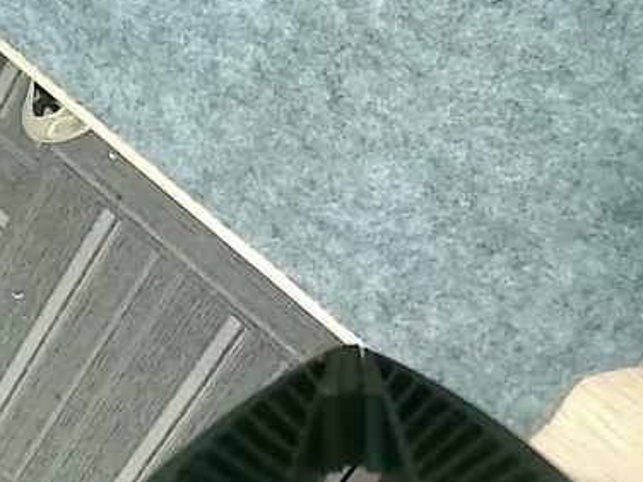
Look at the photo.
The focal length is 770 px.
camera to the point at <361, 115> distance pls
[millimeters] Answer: 228 millimeters
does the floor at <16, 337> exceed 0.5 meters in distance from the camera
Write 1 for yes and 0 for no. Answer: 1
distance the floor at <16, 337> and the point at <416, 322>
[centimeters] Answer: 110.1 centimeters
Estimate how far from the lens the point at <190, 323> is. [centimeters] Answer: 112.5 centimeters
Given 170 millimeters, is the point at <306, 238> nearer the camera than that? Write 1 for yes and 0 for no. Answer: 0
